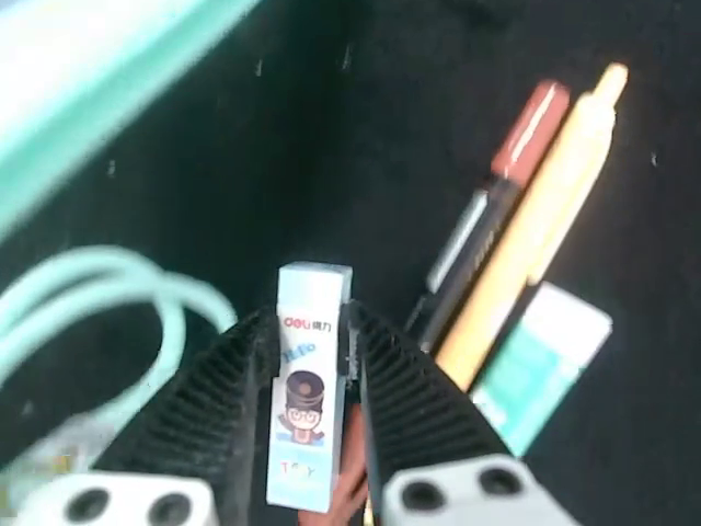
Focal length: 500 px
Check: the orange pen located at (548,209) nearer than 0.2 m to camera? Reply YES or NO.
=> YES
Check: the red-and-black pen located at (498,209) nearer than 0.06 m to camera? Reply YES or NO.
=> NO
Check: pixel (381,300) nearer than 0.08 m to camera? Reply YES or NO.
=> NO
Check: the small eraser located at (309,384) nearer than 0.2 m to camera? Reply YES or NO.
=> YES
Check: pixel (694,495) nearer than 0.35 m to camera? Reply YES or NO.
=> YES
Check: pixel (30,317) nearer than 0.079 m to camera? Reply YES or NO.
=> NO
